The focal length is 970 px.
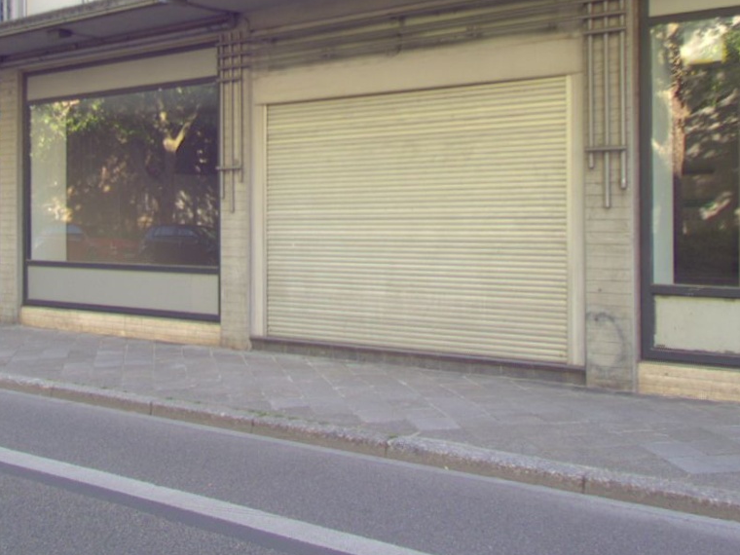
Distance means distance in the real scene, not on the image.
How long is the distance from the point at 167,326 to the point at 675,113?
18.9 ft

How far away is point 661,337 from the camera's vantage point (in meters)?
8.28

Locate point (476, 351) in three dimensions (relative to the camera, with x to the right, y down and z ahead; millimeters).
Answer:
(927, 637, 9153)

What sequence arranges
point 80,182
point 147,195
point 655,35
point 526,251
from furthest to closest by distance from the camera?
point 147,195, point 80,182, point 526,251, point 655,35

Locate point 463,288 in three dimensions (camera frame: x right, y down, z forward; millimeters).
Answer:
(828, 89, 9171)

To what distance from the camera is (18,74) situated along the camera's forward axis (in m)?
12.4

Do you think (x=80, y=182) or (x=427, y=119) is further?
(x=80, y=182)

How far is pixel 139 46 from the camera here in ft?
36.3

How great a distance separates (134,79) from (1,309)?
379cm

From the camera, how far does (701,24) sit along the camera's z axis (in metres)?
8.32

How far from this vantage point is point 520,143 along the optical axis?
8.83m

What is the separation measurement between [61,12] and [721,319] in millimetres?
7264

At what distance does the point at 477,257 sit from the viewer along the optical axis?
9093mm

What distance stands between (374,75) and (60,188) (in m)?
5.61

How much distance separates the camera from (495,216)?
29.5 feet

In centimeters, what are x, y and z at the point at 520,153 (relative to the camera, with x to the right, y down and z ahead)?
(129, -107, 882)

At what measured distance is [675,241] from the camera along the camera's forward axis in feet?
28.9

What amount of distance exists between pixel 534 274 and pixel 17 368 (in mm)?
5153

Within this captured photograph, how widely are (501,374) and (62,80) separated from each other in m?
6.77

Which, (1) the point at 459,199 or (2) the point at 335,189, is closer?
(1) the point at 459,199

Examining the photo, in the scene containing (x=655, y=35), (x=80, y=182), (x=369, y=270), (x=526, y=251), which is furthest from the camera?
(x=80, y=182)

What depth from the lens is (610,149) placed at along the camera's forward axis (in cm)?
822

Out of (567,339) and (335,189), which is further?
(335,189)
